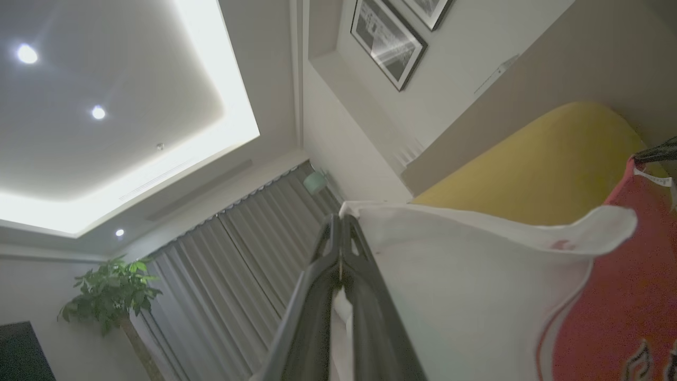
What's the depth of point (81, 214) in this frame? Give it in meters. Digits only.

2.603

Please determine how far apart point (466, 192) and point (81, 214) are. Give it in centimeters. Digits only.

359.1

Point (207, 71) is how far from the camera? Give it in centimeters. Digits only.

214.8

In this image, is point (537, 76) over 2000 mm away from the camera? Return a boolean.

false

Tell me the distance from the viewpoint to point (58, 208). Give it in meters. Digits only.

2.372

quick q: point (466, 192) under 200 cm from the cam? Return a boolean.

true

